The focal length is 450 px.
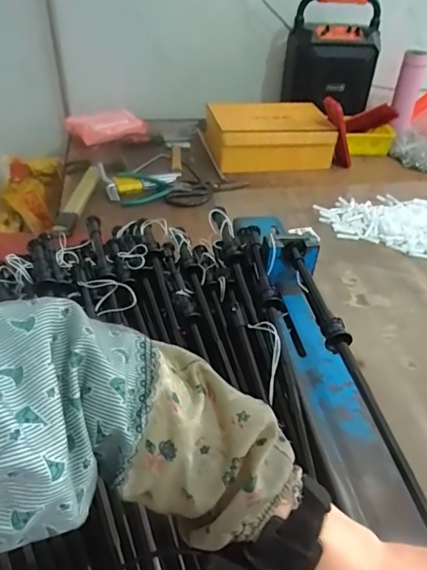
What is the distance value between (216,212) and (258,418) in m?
0.433

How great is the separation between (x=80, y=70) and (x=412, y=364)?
99.9cm

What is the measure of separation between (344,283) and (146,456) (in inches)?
22.37

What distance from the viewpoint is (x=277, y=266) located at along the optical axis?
603mm

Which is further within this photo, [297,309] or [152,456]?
[297,309]

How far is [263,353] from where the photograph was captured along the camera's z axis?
0.502 meters

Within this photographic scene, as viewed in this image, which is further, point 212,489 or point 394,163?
point 394,163

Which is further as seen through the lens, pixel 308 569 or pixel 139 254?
pixel 139 254

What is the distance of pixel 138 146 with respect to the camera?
112.2 centimetres

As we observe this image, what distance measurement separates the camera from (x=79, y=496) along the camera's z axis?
22.8 cm

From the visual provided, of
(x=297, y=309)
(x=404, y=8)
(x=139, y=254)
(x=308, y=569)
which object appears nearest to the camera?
(x=308, y=569)

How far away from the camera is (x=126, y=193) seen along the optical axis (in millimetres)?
936

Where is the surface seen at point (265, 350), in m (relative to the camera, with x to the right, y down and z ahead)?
(0.059, 0.074, 0.502)

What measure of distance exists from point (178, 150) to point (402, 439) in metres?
0.811

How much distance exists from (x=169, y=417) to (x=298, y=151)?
2.978 feet

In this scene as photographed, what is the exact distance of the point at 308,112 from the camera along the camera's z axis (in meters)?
1.124

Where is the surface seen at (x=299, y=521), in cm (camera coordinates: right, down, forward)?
(4.9, 13.3, 24.4)

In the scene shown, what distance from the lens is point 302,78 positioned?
4.010 ft

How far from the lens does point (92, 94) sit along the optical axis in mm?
1183

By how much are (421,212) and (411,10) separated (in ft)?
2.731

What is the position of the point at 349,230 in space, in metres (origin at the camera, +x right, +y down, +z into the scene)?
(0.270, -0.107, 0.878)

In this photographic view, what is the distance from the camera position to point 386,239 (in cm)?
84.7

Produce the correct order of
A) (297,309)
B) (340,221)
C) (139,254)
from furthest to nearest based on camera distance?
(340,221) → (139,254) → (297,309)
